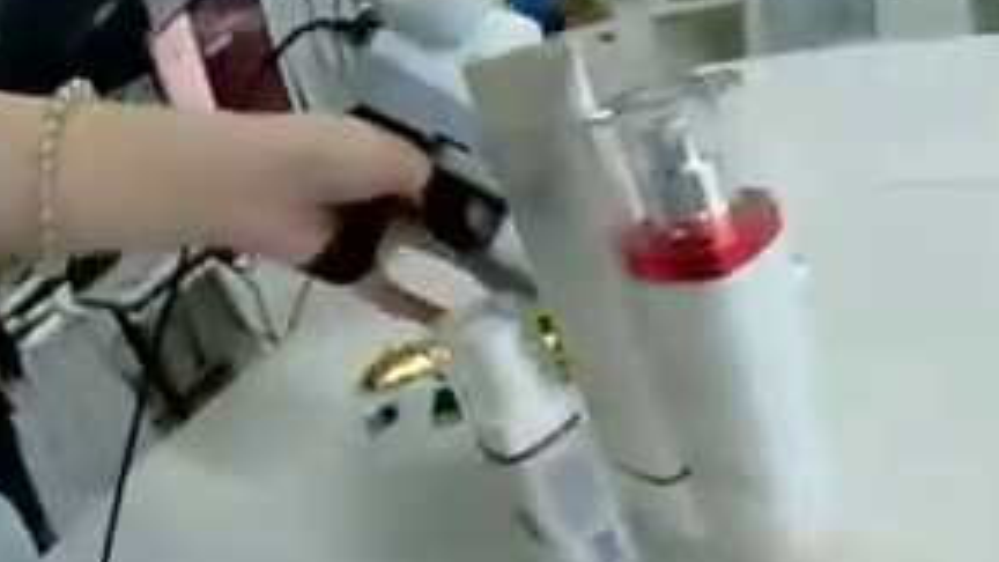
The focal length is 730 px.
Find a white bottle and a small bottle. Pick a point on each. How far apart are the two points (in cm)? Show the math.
White bottle: at (716, 275), depth ≈ 18.6 cm
Small bottle: at (522, 414), depth ≈ 21.1 cm
Offset across the image ≈ 6.4 cm
Depth offset = 21.1 - 18.6 = 2.5 cm
Distance = √(offset across the image² + depth offset²) = √(6.4² + 2.5²) = 6.9 cm
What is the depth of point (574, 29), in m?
2.736
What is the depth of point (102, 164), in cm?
21.2
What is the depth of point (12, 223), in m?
0.200
